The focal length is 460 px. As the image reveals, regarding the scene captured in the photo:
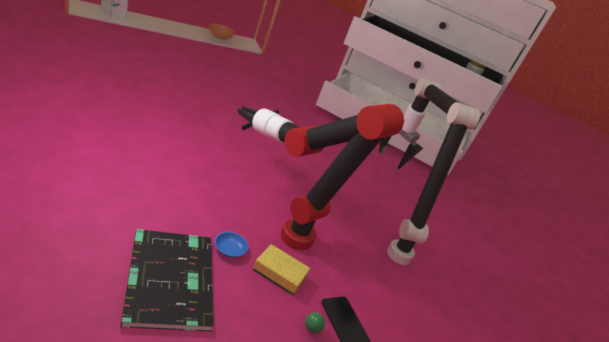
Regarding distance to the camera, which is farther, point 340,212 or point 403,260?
point 340,212

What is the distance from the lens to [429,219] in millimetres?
1507

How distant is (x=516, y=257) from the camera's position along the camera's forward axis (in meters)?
1.495

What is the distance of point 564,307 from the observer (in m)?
1.354

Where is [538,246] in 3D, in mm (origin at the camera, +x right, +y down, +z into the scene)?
(819, 265, 1601)

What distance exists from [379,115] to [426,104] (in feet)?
1.709

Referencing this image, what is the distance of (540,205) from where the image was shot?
188.9cm

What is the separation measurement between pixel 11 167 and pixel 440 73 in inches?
54.90

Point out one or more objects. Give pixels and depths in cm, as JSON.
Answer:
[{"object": "sponge", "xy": [281, 269], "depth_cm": 104.5}, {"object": "book", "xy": [169, 283], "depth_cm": 93.5}, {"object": "bowl", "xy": [231, 244], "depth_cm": 110.1}, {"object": "ball", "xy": [315, 323], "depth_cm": 94.9}]

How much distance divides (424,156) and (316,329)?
1031 mm

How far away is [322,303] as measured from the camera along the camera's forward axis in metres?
1.043

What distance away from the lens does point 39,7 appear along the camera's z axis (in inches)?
72.21

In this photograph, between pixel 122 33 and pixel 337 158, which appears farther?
pixel 122 33

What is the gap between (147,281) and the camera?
921 mm

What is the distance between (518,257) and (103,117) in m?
1.378

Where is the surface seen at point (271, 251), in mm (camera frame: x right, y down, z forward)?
(-78, 190, 1083)

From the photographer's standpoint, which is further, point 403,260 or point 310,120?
point 310,120

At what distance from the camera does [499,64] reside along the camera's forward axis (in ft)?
5.815
